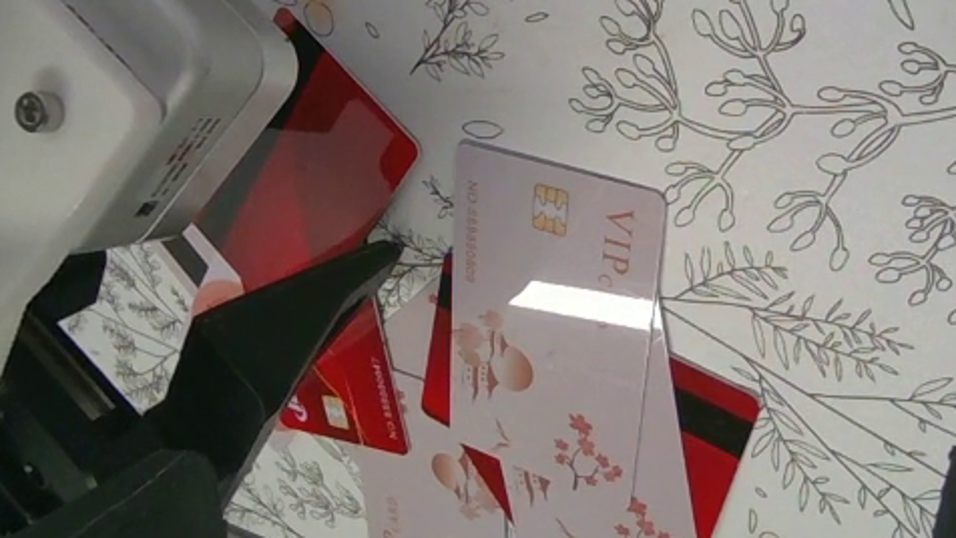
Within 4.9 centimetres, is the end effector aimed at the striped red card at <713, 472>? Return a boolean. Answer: False
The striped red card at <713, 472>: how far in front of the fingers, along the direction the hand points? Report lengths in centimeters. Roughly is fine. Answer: 8 centimetres.
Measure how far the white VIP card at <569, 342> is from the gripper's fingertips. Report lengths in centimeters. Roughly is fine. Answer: 11 centimetres.
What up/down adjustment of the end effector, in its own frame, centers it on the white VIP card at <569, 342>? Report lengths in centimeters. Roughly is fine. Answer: Down: 5 centimetres.
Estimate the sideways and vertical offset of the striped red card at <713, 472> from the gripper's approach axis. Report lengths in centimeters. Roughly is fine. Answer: Right: 3 centimetres and down: 7 centimetres.
